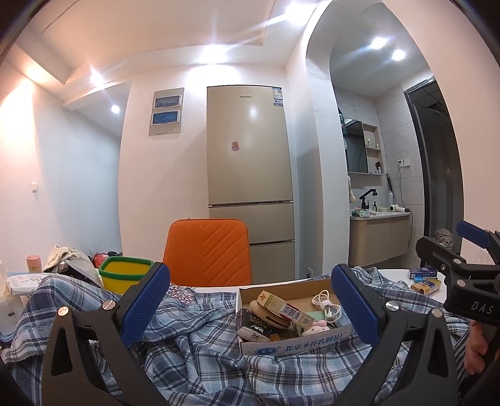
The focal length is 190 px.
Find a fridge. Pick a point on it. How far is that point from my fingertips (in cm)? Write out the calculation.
Where the fingertips would meet: at (248, 258), depth ≈ 13.1 cm
Fridge: at (249, 169), depth ≈ 113.5 cm
Forward = object depth - fingertip depth = 113.5 - 13.1 = 100.4 cm
Right of the fingertips ≈ 0.1 cm
Down from the fingertips ≈ -26.7 cm
Total distance = sqrt(forward^2 + right^2 + down^2) = sqrt(100.4^2 + 0.1^2 + (-26.7)^2) = 103.9 cm
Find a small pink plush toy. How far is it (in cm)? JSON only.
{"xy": [320, 326], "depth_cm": 24.7}
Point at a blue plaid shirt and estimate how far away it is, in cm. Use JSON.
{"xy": [188, 350], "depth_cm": 21.1}
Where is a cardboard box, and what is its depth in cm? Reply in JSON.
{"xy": [297, 294], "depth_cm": 40.2}
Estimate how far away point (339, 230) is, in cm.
129.6
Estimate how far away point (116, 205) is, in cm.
287.2
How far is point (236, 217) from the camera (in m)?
1.128
